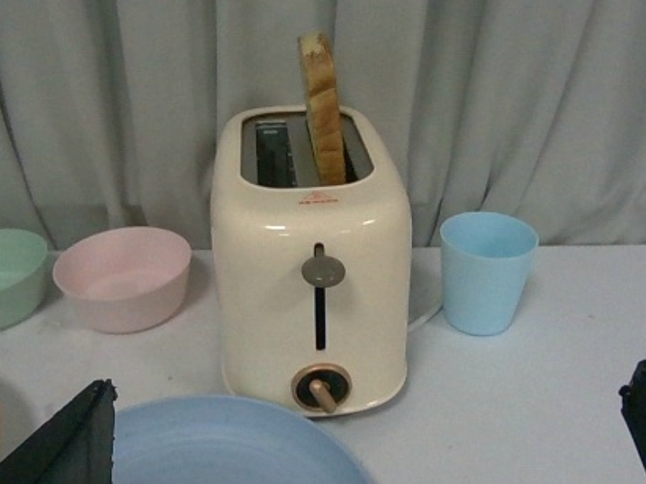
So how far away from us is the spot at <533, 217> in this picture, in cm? ~61.8 cm.
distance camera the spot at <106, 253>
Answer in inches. ~22.8 in.
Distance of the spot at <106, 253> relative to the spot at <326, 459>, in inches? ~12.0 in.
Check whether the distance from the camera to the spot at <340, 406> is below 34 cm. No.
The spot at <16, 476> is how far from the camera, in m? ~0.077 m.
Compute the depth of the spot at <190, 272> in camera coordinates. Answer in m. ~0.604 m.
